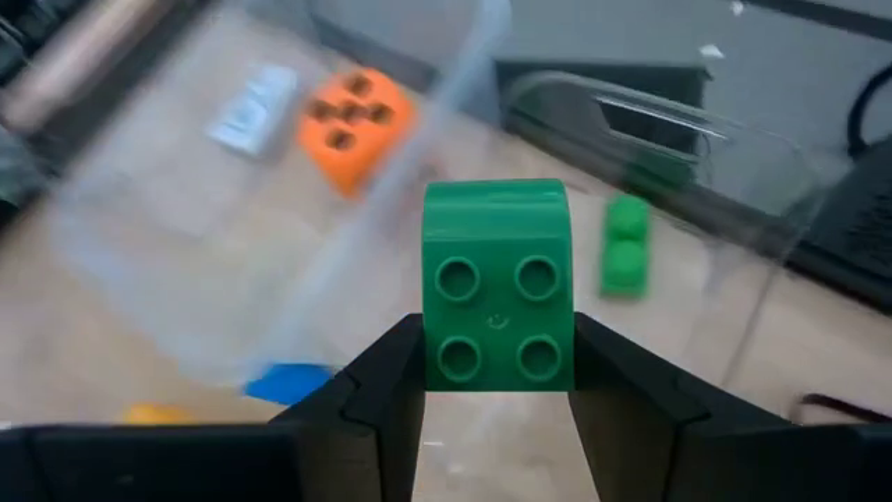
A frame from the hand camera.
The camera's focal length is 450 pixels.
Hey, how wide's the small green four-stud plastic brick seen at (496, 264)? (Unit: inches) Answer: 1.2 in
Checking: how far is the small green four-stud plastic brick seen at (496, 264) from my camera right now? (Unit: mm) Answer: 90 mm
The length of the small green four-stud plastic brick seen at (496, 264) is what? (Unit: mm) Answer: 43 mm
